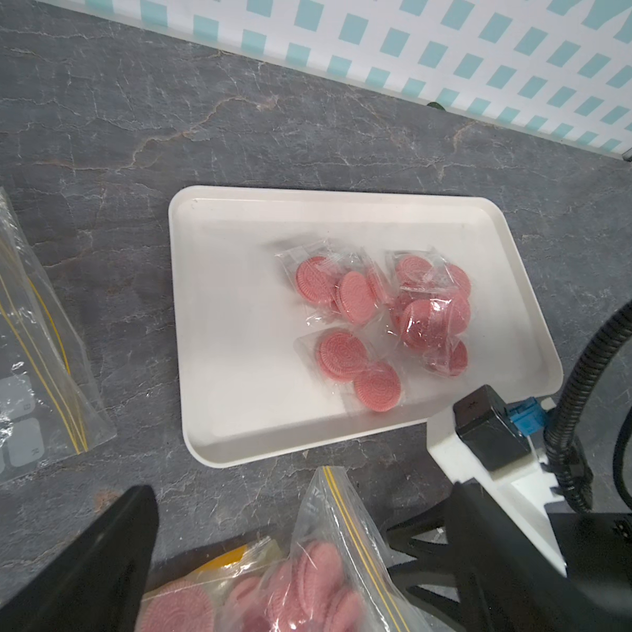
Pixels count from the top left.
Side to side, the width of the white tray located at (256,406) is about 22.6 centimetres.
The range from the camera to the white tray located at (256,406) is 29.1 centimetres.
